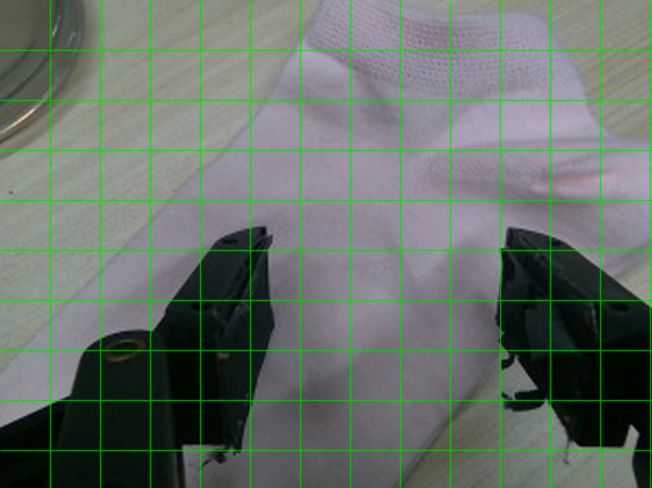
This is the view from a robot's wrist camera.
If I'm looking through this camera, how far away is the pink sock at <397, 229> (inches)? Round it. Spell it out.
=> Five inches
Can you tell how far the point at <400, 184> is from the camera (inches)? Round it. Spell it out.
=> Five inches
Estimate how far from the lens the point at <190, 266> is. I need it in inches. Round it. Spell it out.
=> Five inches
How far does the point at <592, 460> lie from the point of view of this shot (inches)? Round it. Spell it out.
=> Four inches
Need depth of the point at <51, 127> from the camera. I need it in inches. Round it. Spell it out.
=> Five inches
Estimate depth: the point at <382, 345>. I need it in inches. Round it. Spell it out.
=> Four inches
